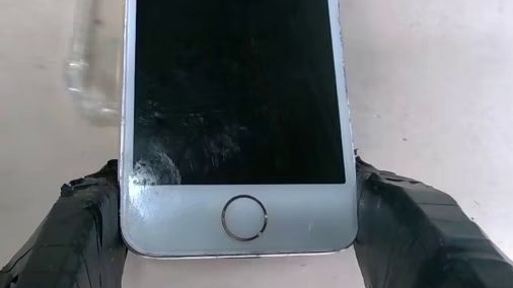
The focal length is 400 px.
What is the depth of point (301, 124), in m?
0.092
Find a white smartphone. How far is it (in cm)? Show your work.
Position in the image: (237, 165)
Opposite edges: (124, 82), (345, 82)
Apparent size = 345 − 124 = 221 px
Actual size ≈ 5.2 cm
Distance = focal length × actual size ÷ apparent size = 400 × 5.2 ÷ 221 = 9.4 cm
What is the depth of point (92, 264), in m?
0.068
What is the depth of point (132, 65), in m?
0.094
